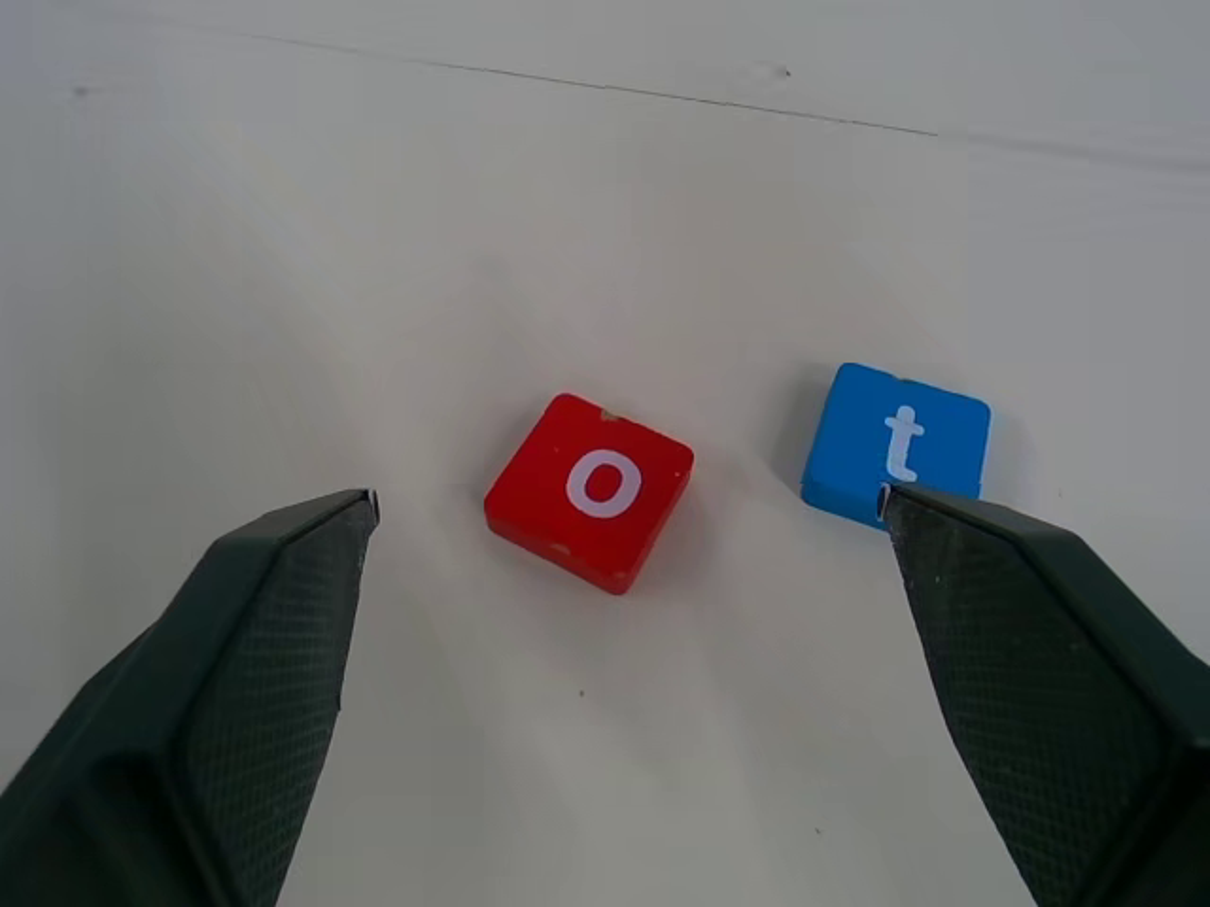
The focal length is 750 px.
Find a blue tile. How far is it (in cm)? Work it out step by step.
Pixel: (889, 429)
Edges: (817, 430), (980, 479)
Apparent size = √((980 − 817)² + (479 − 430)²) = 170 px
True size ≈ 3.4 cm
Distance = focal length × true size ÷ apparent size = 750 × 3.4 ÷ 170 = 15.0 cm
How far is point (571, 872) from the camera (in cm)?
12.8
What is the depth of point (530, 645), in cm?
15.1
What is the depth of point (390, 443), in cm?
17.5
